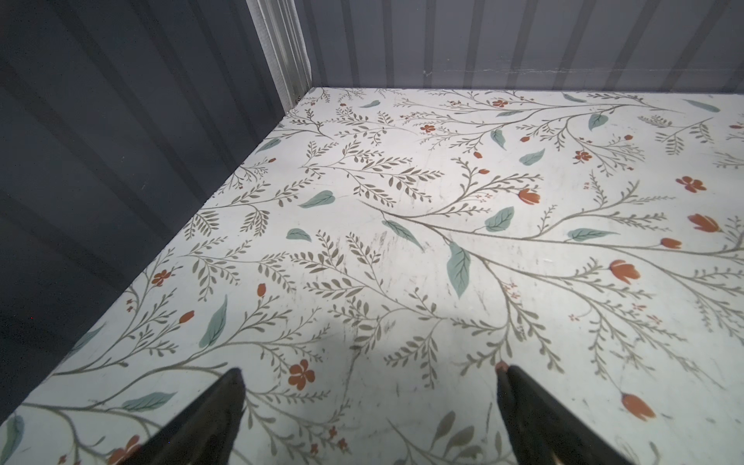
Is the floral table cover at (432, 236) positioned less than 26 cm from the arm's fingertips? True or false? true
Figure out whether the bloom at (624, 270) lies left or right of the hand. right
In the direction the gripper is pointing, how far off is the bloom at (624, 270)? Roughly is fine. about 0.07 m
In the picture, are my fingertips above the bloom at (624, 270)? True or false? false
